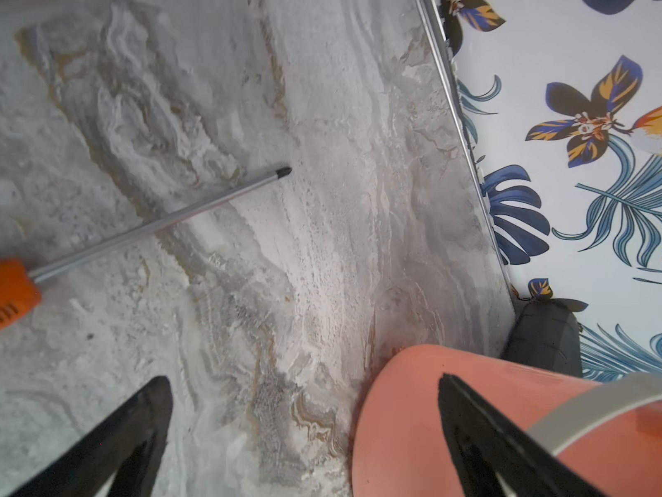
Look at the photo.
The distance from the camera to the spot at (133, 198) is 11.7 cm.
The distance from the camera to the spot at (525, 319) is 51.5 cm.
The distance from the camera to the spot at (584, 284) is 48.5 cm.
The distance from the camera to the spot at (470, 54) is 35.2 cm.
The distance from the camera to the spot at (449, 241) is 35.6 cm.
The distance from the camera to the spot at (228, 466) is 16.7 cm.
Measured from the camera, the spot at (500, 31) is 32.3 cm away.
